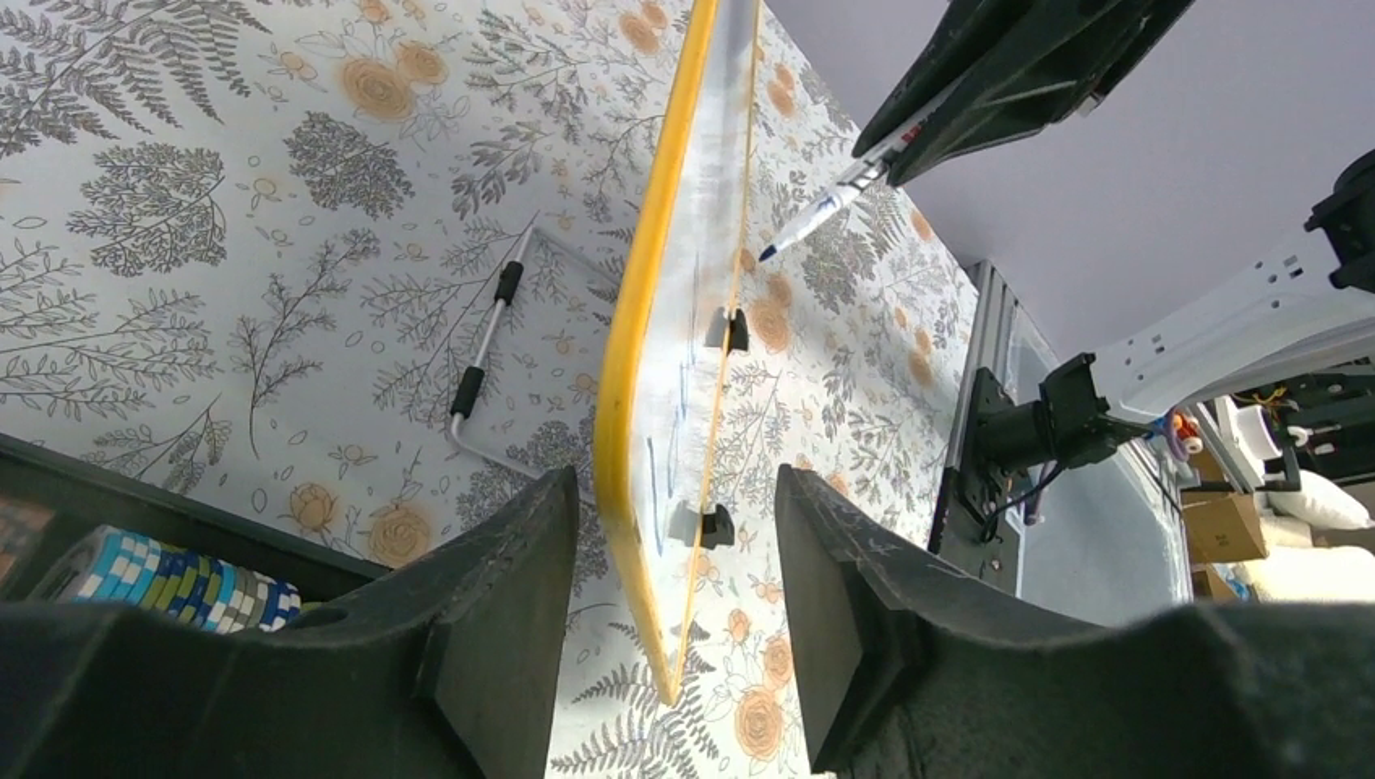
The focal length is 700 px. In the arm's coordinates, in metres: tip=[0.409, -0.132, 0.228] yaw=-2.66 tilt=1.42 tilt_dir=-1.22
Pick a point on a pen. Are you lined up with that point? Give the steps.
Pen: at (871, 166)
Where the gripper would land if lowered straight down: (372, 628)
Error right in the picture ≈ 0.081 m
Error up in the picture ≈ 0.142 m
Picture right, in the arm's axes = (cos(yaw), sin(yaw)) = (cos(-2.66), sin(-2.66)) = (-0.886, -0.463)
Picture up, in the arm's axes = (-sin(yaw), cos(yaw)) = (0.463, -0.886)
Move = error right × picture right + error up × picture up = 0.081 × (-0.886, -0.463) + 0.142 × (0.463, -0.886) = (-0.006, -0.163) m
Goal = tip + move = (0.409, -0.132) + (-0.006, -0.163) = (0.403, -0.295) m
Distance to move = √((-0.006)² + (-0.163)²) = 0.163 m
Lined up (within 0.02 m)? 0.163 ≥ 0.02, so no
